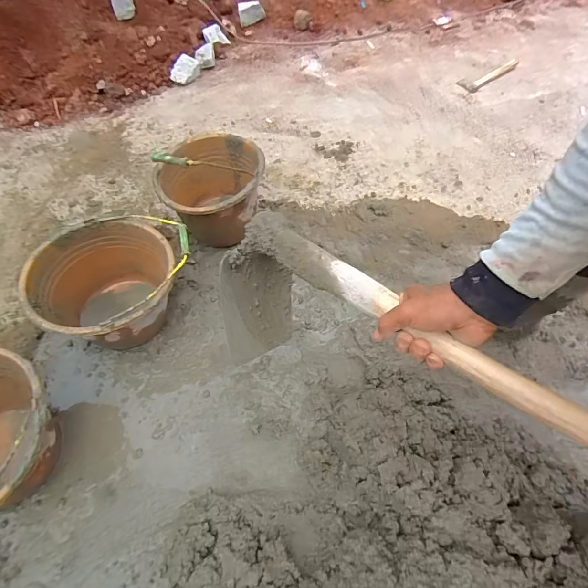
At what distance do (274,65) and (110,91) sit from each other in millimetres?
635

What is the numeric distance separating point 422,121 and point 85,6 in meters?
1.357

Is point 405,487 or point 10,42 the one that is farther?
point 10,42

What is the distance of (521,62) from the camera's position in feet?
4.976

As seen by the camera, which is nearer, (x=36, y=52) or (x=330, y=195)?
(x=330, y=195)

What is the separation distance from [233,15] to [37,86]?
2.842 ft

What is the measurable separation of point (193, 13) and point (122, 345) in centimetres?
144.8

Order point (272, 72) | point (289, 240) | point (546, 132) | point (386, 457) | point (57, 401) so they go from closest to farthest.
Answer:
1. point (289, 240)
2. point (386, 457)
3. point (57, 401)
4. point (546, 132)
5. point (272, 72)

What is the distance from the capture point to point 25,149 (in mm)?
1208

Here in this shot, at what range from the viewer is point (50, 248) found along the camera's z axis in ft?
2.456

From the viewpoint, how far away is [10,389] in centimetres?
71.9

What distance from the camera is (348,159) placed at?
1.225 m

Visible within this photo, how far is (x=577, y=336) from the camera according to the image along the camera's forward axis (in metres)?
0.883

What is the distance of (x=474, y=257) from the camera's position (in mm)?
1010

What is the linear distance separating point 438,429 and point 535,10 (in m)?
2.124

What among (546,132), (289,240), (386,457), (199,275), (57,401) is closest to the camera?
(289,240)

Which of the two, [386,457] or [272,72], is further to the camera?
[272,72]

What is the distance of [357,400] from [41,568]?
2.017 ft

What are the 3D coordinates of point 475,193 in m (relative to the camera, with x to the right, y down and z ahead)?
(0.554, -0.307, 1.141)

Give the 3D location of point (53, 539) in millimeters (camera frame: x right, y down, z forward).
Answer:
(-422, 430, 661)

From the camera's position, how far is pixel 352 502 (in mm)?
667

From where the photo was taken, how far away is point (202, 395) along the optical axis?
0.786 metres

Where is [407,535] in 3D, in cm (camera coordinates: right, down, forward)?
(17.5, 37.2, 57.1)
